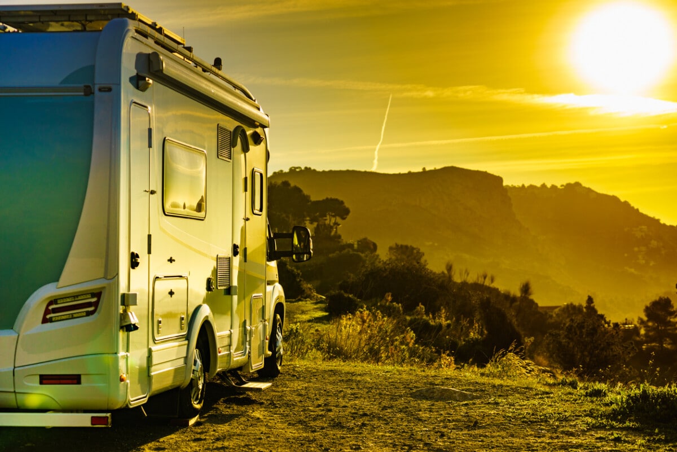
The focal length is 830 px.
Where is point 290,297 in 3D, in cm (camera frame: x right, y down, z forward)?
(-220, 324, 3766)

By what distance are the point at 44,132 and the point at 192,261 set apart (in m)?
2.01

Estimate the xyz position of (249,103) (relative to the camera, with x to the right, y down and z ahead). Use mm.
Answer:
(-1093, -1496, 10109)

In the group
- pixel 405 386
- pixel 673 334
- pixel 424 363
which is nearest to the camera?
pixel 405 386

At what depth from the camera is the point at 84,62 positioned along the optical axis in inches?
258

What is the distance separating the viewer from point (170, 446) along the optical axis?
7.38 m

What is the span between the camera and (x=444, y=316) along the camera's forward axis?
31.6 m

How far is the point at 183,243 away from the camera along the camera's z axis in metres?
7.77

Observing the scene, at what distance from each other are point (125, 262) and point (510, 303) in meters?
51.9

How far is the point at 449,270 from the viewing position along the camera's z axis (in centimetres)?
4819

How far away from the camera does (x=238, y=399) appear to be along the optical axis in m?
9.80

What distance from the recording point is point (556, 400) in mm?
10312

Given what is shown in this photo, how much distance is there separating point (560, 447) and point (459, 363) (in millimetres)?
13739

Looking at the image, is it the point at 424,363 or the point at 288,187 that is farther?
the point at 288,187

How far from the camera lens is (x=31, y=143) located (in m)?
6.50

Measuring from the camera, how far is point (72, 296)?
6.35 m

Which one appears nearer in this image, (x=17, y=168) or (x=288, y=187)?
(x=17, y=168)

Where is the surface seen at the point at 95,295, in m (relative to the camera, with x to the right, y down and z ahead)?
(-1.87, 0.54, 6.36)

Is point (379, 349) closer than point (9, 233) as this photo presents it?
No

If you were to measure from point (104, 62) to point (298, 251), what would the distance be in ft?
17.9

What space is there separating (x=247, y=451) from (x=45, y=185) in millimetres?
2902

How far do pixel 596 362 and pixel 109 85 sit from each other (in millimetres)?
38308

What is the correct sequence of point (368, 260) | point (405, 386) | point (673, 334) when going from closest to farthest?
point (405, 386) < point (368, 260) < point (673, 334)
